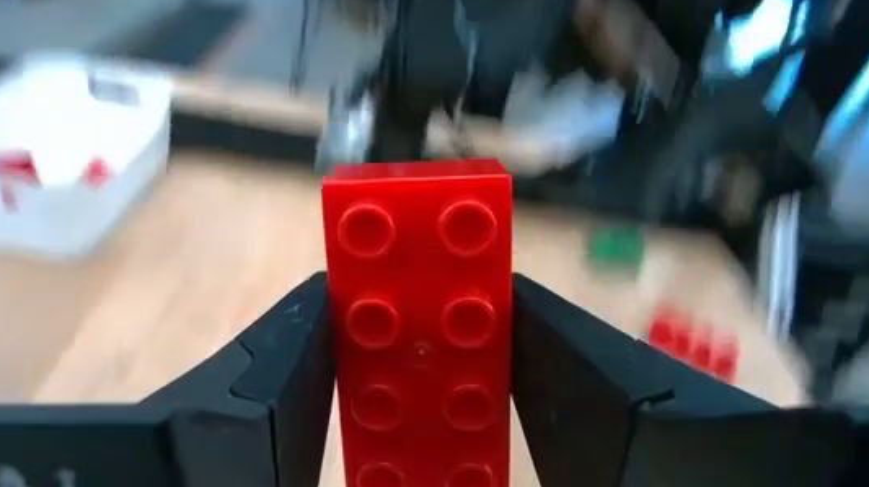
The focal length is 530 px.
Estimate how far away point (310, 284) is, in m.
0.10
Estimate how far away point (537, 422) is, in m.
0.09
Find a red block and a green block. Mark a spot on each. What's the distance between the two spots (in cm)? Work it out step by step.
Red block: at (414, 215), depth: about 8.7 cm
Green block: at (613, 250), depth: about 50.4 cm
Offset in the image plane: about 23.2 cm
Depth offset = 50.4 - 8.7 = 41.7 cm
Distance = sqrt(offset in the image plane^2 + depth offset^2) = sqrt(23.2^2 + 41.7^2) = 47.7 cm
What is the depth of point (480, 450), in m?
0.10
